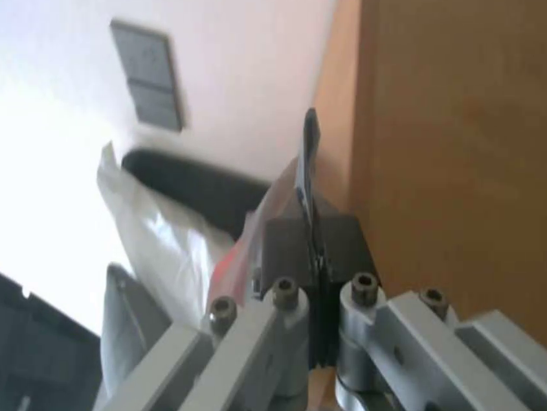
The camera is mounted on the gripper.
> I want to know how far the spot at pixel (33,113) is from the spot at pixel (169,281). (in centimeters) Leave out the unit.
37.9
> How far away does the spot at pixel (33,113) sit from the point where this was shot? (in centimeters) Leave out the unit.
64.0
> Camera distance of the spot at pixel (133,39)? (in centimeters) Leave out the unit.
46.1
> From the camera, how far is the spot at pixel (441,59)? (in centimeters) Leave out the unit.
20.8
> Straight-line distance, the spot at pixel (52,154) to the spot at pixel (428,48)? (in centimeters) Leave out the unit.
84.5
> How far back from the lens is the spot at pixel (66,156)? (in centimeters) Leave out the unit.
75.4
> Compute the depth of the spot at pixel (428,48) in camera coordinates. (in centimeters) Leave out the unit.
21.1
